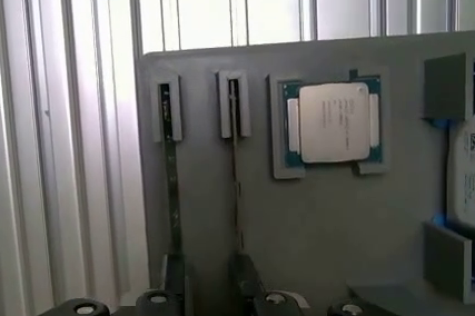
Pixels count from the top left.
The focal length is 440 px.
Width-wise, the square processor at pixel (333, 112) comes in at 4 cm.
